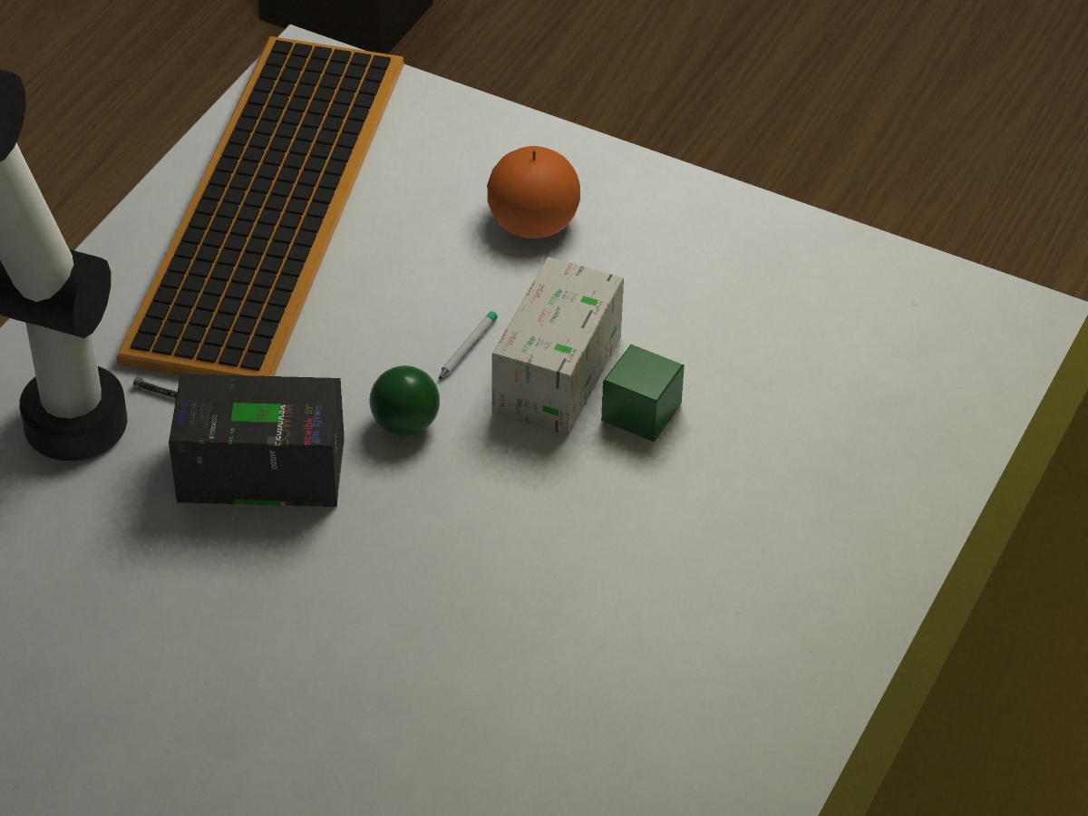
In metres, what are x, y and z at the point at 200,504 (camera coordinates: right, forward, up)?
(-0.271, 2.026, -0.076)

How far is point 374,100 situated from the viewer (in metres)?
2.347

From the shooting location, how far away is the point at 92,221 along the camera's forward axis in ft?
11.611

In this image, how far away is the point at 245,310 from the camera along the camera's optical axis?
2.152 metres

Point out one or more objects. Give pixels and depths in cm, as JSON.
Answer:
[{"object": "block", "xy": [642, 393], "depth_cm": 204.8}, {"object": "bolt", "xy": [153, 387], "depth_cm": 210.4}]

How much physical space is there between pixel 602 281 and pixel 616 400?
10.5 centimetres

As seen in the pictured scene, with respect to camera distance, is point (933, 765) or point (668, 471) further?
point (668, 471)

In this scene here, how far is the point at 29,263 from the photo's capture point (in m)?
1.889

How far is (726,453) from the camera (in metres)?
2.070

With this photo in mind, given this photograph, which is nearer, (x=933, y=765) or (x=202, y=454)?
(x=933, y=765)

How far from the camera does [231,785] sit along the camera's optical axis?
184.2 cm

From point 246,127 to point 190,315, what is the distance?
24.1cm

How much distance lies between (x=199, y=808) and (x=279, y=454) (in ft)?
0.970

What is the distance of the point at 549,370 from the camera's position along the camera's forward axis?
2.034 meters

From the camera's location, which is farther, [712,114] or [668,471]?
[712,114]

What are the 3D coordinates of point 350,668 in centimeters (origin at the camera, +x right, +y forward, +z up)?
(-14.5, 191.6, -19.5)

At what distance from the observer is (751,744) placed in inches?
73.73

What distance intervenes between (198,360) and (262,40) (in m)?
1.781
